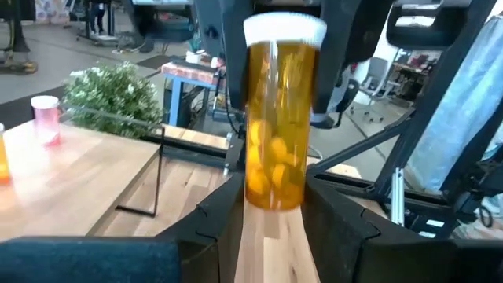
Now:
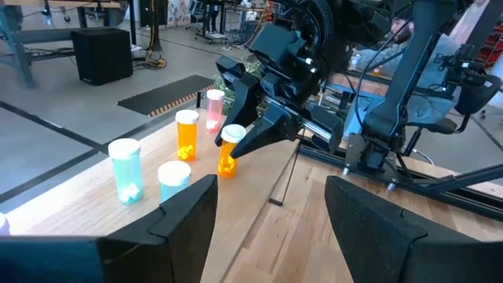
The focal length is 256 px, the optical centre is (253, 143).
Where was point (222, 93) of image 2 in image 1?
[56, 100]
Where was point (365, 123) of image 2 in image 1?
[240, 121]
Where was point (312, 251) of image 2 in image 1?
hidden
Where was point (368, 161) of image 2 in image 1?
[245, 158]
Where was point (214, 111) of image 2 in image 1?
[44, 120]
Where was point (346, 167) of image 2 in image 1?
[226, 167]
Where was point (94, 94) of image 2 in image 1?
out of view
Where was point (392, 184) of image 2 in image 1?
hidden
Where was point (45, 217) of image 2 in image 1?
out of view
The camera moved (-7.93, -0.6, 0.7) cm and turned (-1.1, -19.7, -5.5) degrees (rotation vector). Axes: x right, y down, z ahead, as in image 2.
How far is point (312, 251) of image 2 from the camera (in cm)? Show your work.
In image 1: hidden, so can't triangulate
Estimated depth ≈ 41.2 cm
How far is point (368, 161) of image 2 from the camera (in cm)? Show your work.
In image 1: (245, 158)
Lens distortion: small
Corrected for the turn = (245, 158) rotated by (1.1, 19.7, 5.5) degrees = (334, 157)
Parallax in x = 334 − 368 = -34 px
Pixels from centre = 334 − 253 = 81 px
Depth = (focal length × move right − pixels from centre × move ahead) ÷ parallax = (256 × (-7.93) − 81 × 0.7) ÷ (-34) = (-2030.08 − 56.7) ÷ (-34) = -2086.78 ÷ (-34) = 61.4 cm
